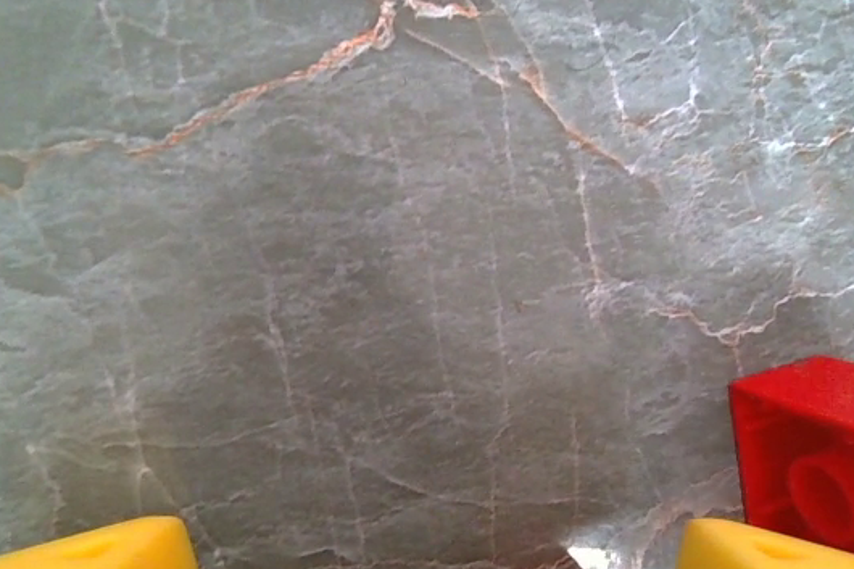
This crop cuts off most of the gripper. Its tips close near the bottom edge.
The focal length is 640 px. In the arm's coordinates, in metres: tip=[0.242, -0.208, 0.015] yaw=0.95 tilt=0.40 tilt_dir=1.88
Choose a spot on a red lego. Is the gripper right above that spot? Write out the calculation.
Red lego: at (841, 450)
Going straight down, the gripper lands at: (419, 527)
Gap right in the picture ≈ 0.056 m
Gap up in the picture ≈ 0.015 m
Picture right, in the arm's axes = (cos(yaw), sin(yaw)) = (cos(0.95), sin(0.95)) = (0.582, 0.813)
Picture up, in the arm's axes = (-sin(yaw), cos(yaw)) = (-0.813, 0.582)
Move = gap right * picture right + gap up * picture up = 0.056 * (0.582, 0.813) + 0.015 * (-0.813, 0.582) = (0.020, 0.054) m
Goal = tip + move = (0.242, -0.208) + (0.020, 0.054) = (0.262, -0.154) m
Distance to move = sqrt(0.020^2 + 0.054^2) = 0.058 m
Lined up (within 0.02 m)? 0.058 >= 0.02, so no
